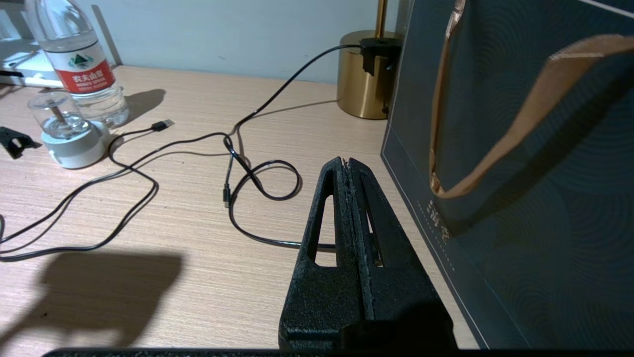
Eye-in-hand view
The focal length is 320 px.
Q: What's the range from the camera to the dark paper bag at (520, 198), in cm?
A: About 20.8 cm
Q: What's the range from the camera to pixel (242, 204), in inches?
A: About 15.0 in
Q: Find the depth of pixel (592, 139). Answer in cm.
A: About 15.7 cm
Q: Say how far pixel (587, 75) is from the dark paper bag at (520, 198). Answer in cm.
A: About 8.3 cm
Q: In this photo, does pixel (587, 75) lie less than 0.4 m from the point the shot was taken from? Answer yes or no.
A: Yes
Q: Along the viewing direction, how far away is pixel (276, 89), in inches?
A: About 23.2 in
